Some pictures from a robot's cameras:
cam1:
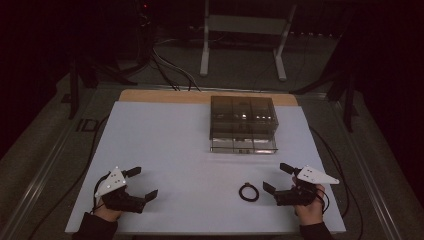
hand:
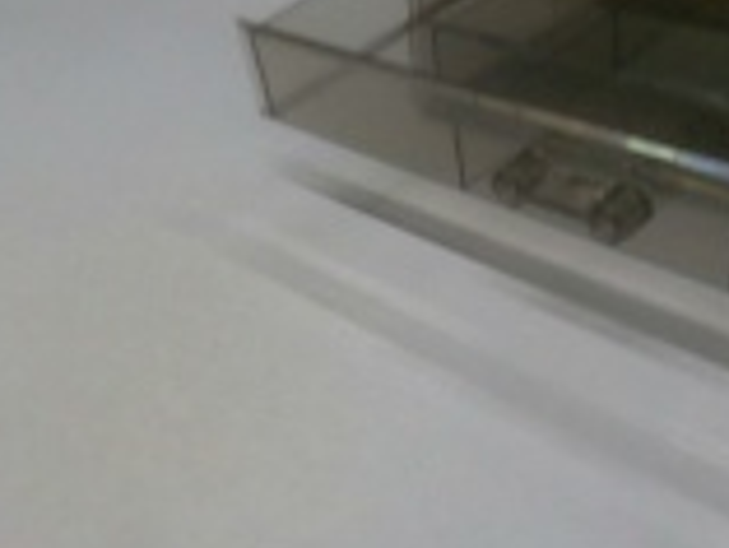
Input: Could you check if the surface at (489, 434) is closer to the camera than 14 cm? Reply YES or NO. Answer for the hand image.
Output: NO.
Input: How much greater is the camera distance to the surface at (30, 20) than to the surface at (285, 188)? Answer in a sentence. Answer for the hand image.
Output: Along the optical axis, the surface at (30, 20) is offset behind the surface at (285, 188) by 16.0 cm.
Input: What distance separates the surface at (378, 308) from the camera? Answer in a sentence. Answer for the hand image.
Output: The surface at (378, 308) lies at roughly 26.9 cm from the camera.
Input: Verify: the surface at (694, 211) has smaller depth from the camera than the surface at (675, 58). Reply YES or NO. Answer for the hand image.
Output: YES.
